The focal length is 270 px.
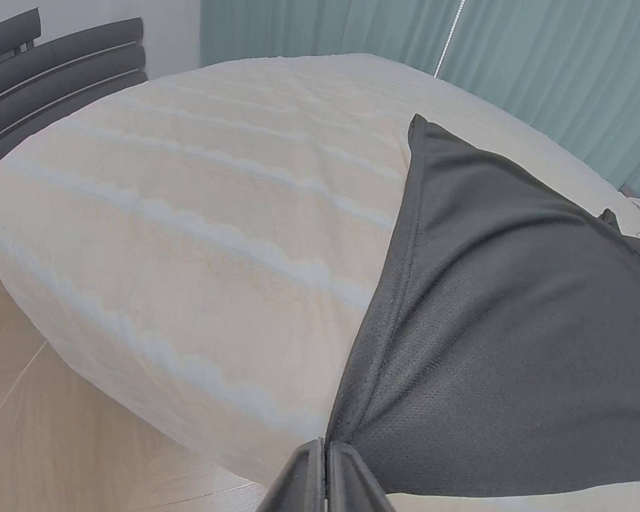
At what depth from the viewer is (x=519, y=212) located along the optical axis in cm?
22.7

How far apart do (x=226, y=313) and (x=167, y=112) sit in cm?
28.9

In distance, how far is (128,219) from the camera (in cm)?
16.0

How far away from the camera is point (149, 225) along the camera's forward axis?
15.9cm

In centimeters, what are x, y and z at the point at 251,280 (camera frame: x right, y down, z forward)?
(-3.7, 1.2, 14.4)

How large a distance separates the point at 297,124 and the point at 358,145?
0.072m

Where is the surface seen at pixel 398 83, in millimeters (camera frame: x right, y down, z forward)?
(198, -460, 650)

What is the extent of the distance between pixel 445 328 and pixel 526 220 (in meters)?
0.177

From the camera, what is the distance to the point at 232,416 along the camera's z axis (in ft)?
0.365

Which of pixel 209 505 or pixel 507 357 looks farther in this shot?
pixel 209 505

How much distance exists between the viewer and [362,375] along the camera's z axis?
0.359ft

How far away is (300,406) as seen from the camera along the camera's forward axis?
4.26 inches

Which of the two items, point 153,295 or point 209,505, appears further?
point 209,505

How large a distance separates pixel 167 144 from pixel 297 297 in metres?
0.202

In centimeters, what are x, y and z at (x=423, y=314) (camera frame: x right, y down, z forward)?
(5.7, 3.1, 14.0)

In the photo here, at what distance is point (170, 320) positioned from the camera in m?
0.126

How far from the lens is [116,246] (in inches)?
5.78

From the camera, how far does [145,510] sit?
0.929 feet

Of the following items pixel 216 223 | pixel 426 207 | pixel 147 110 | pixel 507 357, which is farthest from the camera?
pixel 147 110

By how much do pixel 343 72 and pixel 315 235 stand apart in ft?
1.983

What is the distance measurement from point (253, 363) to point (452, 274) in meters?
0.132

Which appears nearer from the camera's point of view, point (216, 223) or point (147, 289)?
point (147, 289)

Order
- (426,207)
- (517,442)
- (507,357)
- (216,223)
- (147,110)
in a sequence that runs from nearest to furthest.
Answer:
(517,442), (507,357), (216,223), (426,207), (147,110)
